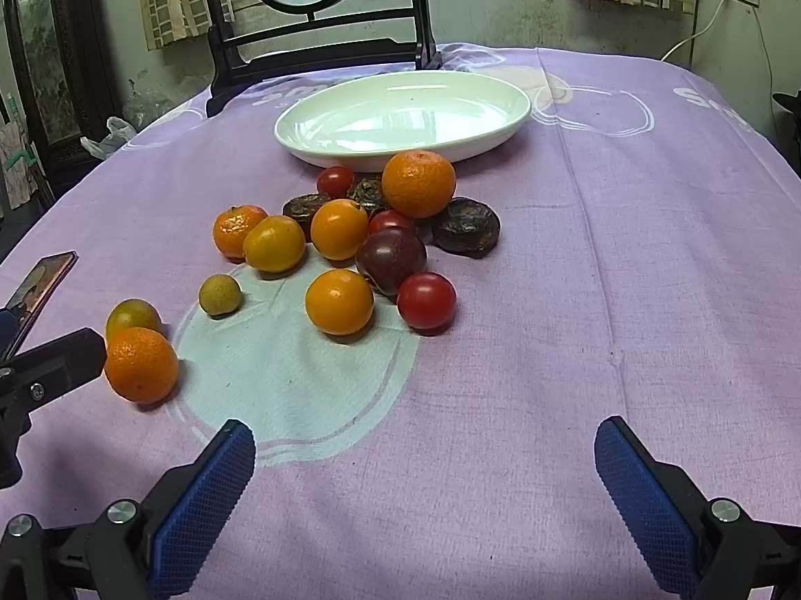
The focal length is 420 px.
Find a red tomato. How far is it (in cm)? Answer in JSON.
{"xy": [426, 295], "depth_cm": 21.1}
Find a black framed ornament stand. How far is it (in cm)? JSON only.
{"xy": [235, 75], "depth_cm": 59.0}
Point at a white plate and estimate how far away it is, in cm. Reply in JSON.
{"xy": [457, 115], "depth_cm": 42.1}
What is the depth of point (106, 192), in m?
0.409
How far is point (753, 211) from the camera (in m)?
0.273
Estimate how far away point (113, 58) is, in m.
1.127
